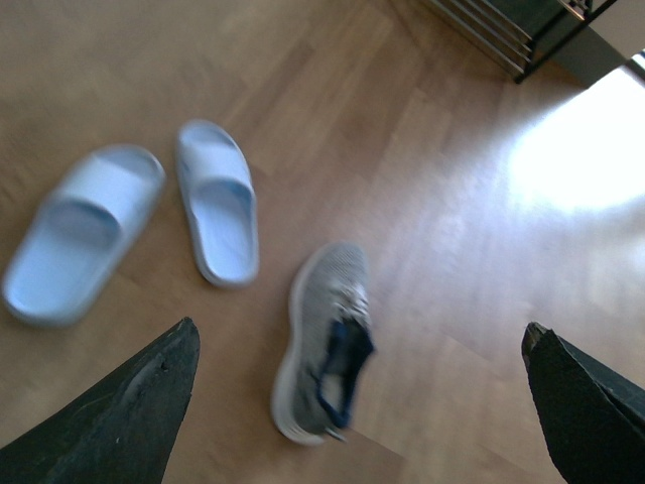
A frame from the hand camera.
1. Forward distance along the approach axis, fingertips to the grey sneaker (meters)? Round it. Reply in plain English.
0.27 metres along the approach axis.
2. vertical offset of the grey sneaker from the tool axis in the tool frame (meters)? Round it. Reply in plain English.
That's 0.26 metres down, gripper frame.
